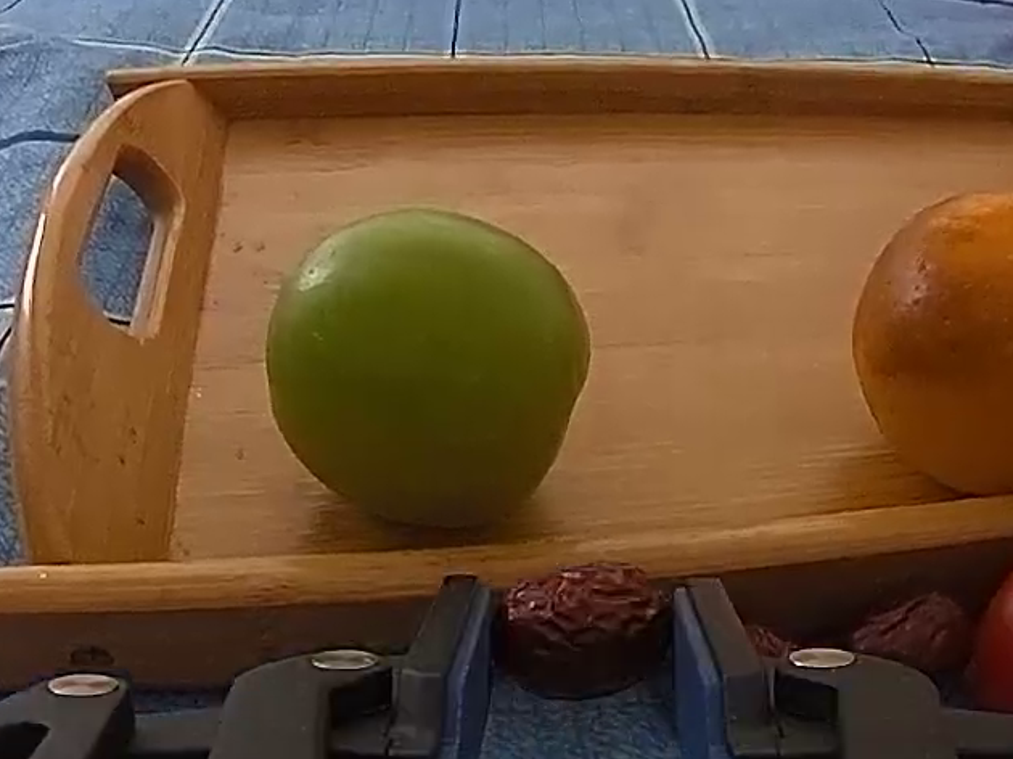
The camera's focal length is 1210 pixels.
Question: Suppose the green apple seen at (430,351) and the orange seen at (1010,322) trade spots. Would the green apple then be the one farther right in the image?
Answer: yes

Question: Measuring x from the photo's centre, increasing to the left, is the wooden tray seen at (716,213)'s horizontal error negative or positive?
Answer: negative

Question: To crop this photo so the orange seen at (1010,322) stays in but the green apple is cut off, which side should I trim from, left or right?
Answer: left

